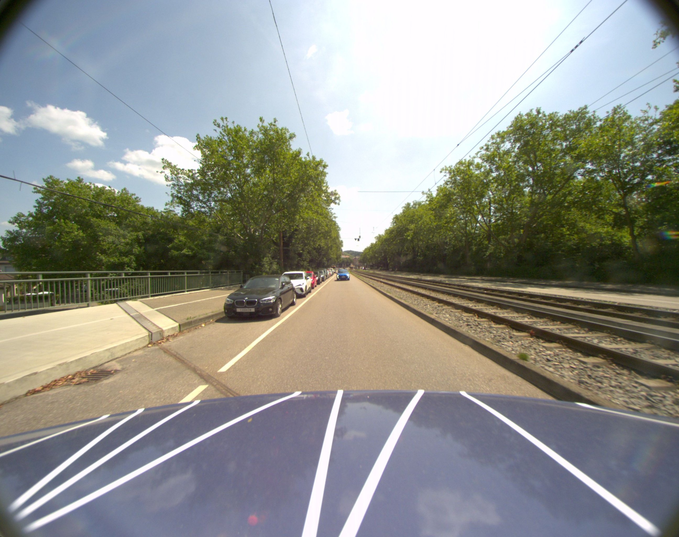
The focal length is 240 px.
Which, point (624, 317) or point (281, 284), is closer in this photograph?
point (624, 317)

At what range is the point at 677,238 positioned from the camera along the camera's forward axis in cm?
1451

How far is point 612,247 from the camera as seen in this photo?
19813 mm

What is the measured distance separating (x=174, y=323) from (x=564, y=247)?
32.4m

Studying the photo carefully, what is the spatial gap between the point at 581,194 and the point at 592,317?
16929 mm

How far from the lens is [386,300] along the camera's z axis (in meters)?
12.3

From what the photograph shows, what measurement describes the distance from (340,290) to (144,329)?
44.6ft

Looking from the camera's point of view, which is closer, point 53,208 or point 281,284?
point 281,284

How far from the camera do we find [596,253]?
20.1 meters

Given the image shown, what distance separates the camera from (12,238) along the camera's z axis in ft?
106

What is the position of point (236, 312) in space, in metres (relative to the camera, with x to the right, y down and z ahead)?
(-3.22, 1.29, 7.34)

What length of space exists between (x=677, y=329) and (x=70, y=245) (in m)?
51.8

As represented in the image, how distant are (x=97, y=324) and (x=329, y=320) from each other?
21.0ft

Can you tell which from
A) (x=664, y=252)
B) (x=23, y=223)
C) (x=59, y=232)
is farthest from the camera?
(x=23, y=223)

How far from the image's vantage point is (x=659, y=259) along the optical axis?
53.8ft

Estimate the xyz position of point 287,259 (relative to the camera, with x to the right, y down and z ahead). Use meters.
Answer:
(-8.57, -1.88, 38.30)

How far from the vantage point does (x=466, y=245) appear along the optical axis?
4403cm

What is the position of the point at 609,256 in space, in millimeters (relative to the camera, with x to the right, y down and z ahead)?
(23603, -1293, 20975)

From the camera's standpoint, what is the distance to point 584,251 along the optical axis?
20.9 metres

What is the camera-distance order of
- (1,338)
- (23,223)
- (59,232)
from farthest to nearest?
(23,223), (59,232), (1,338)

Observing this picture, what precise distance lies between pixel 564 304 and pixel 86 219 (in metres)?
51.8

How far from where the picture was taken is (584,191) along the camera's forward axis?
18.2m

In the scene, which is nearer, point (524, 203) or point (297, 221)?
point (297, 221)
